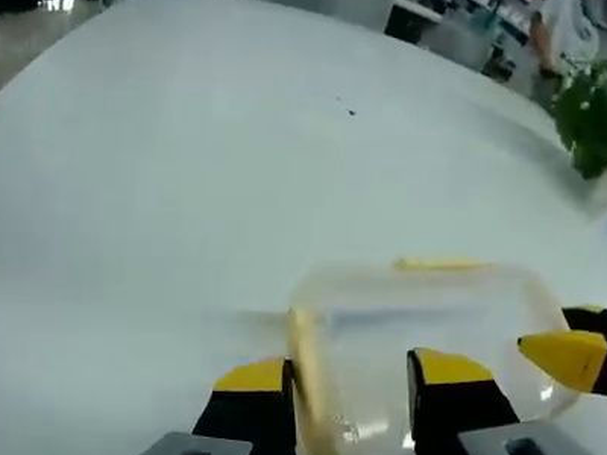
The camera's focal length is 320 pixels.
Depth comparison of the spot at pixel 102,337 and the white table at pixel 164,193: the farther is the white table at pixel 164,193.
